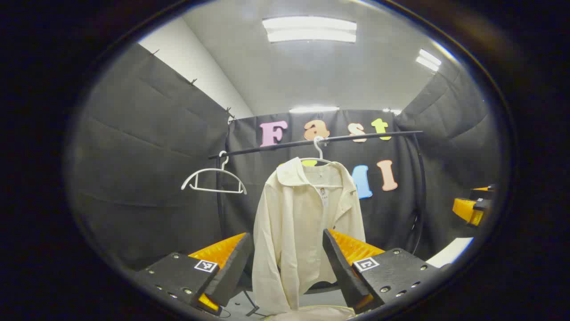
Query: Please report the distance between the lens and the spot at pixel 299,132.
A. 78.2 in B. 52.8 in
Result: B.
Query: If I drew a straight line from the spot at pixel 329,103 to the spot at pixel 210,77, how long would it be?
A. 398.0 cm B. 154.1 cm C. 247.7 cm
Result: C.
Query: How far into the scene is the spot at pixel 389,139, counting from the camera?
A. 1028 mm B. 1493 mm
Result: A.
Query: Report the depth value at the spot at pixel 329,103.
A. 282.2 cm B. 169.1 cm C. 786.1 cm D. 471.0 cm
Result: A.
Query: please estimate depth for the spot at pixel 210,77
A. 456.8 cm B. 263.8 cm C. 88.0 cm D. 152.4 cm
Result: D.
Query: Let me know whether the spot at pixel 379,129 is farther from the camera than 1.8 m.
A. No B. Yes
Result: A.
